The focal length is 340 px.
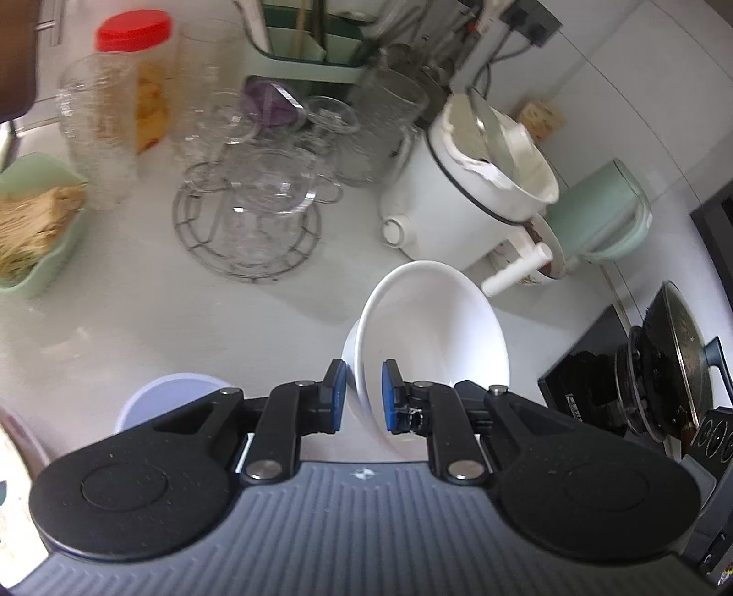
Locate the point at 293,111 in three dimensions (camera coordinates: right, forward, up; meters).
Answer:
(-0.069, 0.297, 0.170)

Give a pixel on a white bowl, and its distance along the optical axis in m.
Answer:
(440,330), 0.210 m

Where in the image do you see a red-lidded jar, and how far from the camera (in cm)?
(153, 89), 28.8 cm

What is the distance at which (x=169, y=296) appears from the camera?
29.2 centimetres

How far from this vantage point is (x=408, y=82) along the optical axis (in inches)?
15.05

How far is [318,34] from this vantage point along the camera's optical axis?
1.070 feet

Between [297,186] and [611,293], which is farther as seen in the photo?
[611,293]

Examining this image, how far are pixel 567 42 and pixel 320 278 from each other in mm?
819

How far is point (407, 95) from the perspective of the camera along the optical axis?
1.217 feet

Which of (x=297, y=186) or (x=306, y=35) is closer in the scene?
(x=297, y=186)

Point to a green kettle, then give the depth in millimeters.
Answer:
(609, 216), 519 millimeters

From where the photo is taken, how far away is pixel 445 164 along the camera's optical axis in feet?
1.131

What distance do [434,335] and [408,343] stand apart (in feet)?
0.062

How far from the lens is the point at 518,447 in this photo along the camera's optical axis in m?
0.065

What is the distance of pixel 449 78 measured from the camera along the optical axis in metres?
0.482

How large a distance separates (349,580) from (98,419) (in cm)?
29.5

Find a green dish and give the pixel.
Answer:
(32,220)

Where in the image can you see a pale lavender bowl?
[161, 399]

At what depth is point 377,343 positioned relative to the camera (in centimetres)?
19.0

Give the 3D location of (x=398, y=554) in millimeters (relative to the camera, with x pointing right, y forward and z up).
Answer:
(5, 40, -40)

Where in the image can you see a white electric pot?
[472,193]

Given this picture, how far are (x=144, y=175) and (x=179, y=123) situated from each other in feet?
0.263

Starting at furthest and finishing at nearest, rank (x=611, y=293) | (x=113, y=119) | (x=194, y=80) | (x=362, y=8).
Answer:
(x=611, y=293)
(x=362, y=8)
(x=194, y=80)
(x=113, y=119)
